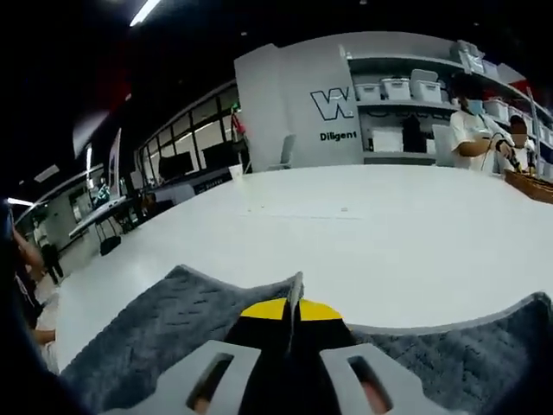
Between pixel x=325, y=284 and pixel x=354, y=201, the one lying at greater depth is pixel x=354, y=201.
The distance between the lens and pixel x=388, y=264 is 7 inches.
Pixel x=217, y=137 has a depth from the camera of 144 inches.
The z-distance from the camera to pixel x=372, y=191 is 17 inches.
The distance from the camera to pixel x=335, y=143 is 92 inches.
The estimated depth of pixel x=308, y=121 from the camera is 92 inches.
Between pixel x=335, y=143 and pixel x=217, y=137, the distance is 107 inches.
A straight line from pixel x=354, y=201 to pixel x=388, y=264 would be 9 inches long.
